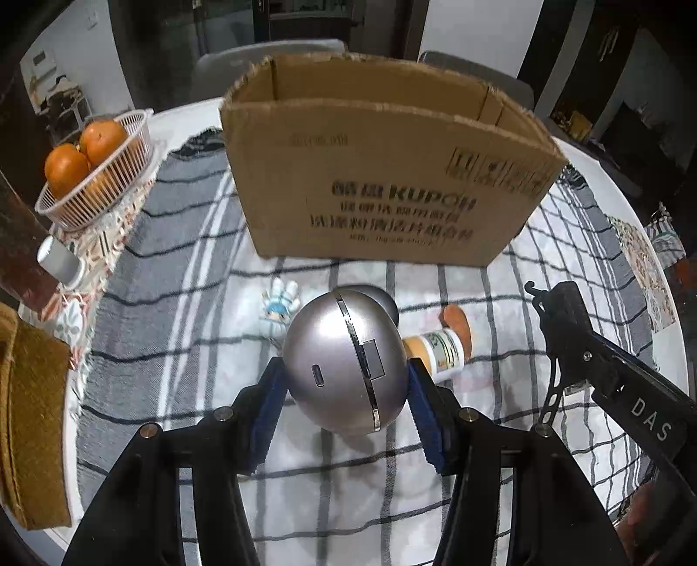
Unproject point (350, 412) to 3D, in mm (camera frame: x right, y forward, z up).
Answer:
(2, 101, -47)

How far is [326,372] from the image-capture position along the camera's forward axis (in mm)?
101

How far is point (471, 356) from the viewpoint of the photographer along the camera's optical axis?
211mm

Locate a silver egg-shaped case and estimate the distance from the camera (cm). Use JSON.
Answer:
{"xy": [344, 362], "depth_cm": 10.1}

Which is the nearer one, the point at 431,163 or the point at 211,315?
the point at 431,163

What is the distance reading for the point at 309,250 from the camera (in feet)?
0.742

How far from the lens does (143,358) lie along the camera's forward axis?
0.189m

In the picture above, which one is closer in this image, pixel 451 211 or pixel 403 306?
pixel 451 211

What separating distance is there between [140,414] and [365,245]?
25.1 cm

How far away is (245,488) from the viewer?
0.154m

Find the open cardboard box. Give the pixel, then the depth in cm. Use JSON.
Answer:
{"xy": [384, 174], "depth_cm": 15.0}

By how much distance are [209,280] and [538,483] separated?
0.872ft

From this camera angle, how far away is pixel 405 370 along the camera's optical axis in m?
0.106

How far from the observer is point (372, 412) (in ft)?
0.331

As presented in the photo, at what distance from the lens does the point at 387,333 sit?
0.346 feet

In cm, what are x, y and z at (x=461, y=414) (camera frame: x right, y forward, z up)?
(3.7, 7.4, -3.8)

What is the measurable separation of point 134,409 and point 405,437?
0.235m

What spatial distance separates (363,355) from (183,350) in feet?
0.581

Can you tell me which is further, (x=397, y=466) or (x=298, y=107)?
(x=397, y=466)
